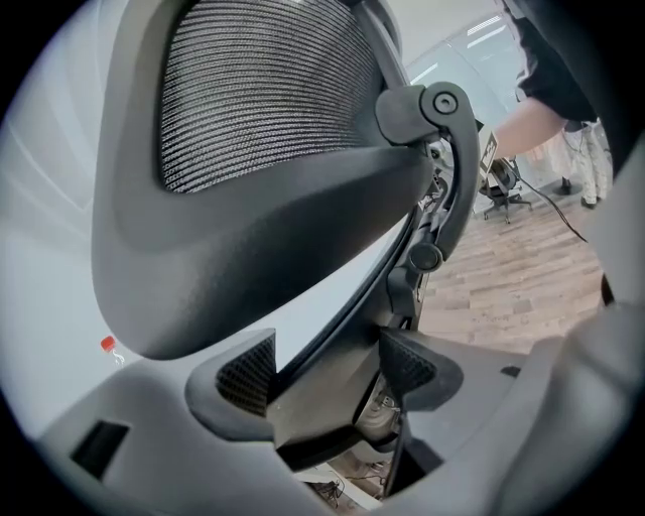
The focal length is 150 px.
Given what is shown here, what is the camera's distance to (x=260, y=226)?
0.068 meters

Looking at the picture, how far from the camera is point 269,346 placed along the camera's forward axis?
87mm

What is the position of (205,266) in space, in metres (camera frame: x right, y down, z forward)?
(-0.052, 0.004, 0.056)

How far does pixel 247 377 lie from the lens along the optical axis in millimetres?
65

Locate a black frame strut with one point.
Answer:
(333,398)

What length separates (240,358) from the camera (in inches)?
2.52

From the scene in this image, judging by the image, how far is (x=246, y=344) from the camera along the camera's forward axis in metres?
0.075

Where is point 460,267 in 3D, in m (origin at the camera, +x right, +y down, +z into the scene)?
(1.316, 0.105, 1.192)

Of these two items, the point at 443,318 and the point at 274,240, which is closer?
the point at 274,240

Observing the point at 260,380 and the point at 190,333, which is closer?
the point at 190,333

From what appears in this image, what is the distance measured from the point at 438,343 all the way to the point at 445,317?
1.244 metres

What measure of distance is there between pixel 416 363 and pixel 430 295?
4.756ft

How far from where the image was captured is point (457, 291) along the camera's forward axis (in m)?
1.015

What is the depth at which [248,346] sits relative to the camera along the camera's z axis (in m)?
0.074

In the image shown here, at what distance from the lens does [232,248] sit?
2.45 inches

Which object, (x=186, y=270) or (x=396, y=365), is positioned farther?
(x=396, y=365)

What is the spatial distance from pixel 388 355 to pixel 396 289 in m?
0.051

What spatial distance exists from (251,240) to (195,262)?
0.027 meters
